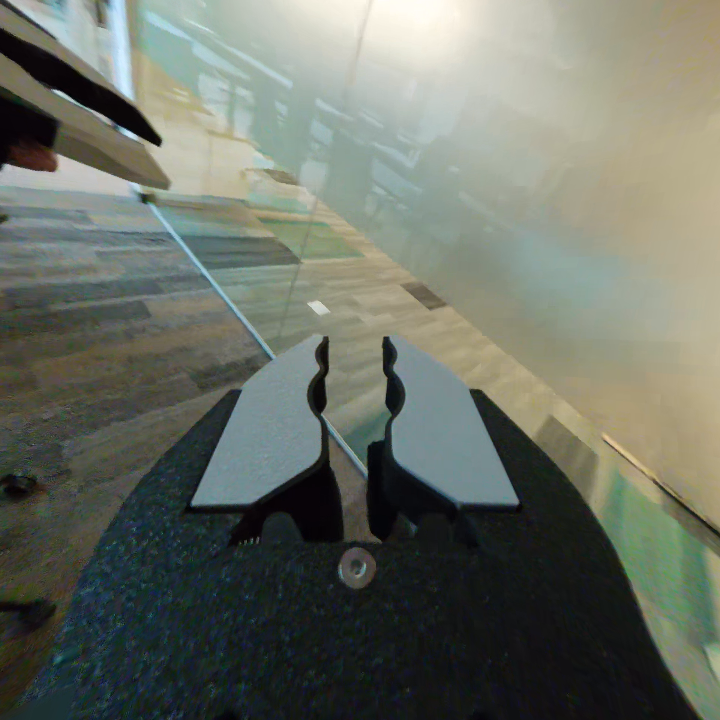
Operator: Which one's further back, the spot at pixel [405, 357] or the spot at pixel [419, 321]?
Robot: The spot at pixel [419, 321] is further away.
Operator: How far would I have to move to get from the spot at pixel [405, 357] to the spot at pixel [419, 321] in a straight line? Use feet. No need to be exact.
Robot: About 9 feet, straight-line.
Operator: Going by depth from the camera, is the spot at pixel [431, 329] the nearer one relative to the spot at pixel [291, 316]?
Robot: no
Operator: Camera distance of the spot at pixel [45, 503]? Use feet. No need to be exact.
Robot: 3 feet, roughly.
Operator: Compute the norm of the vector from the spot at pixel [45, 503] to the spot at pixel [531, 277]. Use feet. No need to be exact.
Robot: About 5 feet apart.
Operator: For this image, determine the depth of the spot at pixel [117, 328]. Use feet. No need to be exact.
Robot: The depth is 5 feet.
